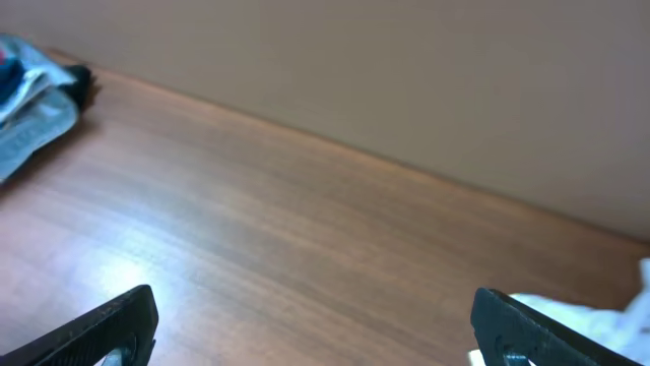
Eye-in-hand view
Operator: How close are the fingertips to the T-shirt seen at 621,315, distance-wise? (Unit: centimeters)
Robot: Around 42.9 cm.
